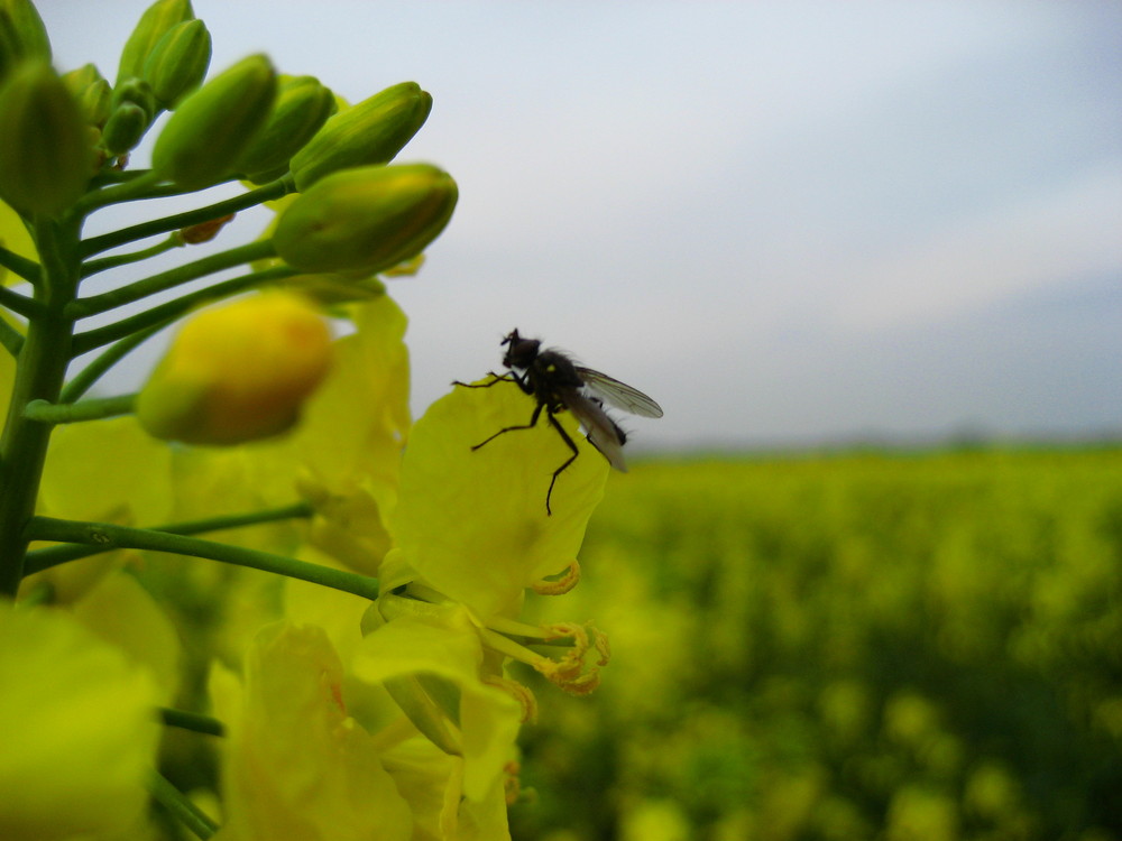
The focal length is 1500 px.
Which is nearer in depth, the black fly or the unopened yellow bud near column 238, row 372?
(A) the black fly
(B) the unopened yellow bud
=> B
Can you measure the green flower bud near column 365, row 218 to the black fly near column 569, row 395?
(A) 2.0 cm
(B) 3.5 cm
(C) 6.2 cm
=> A
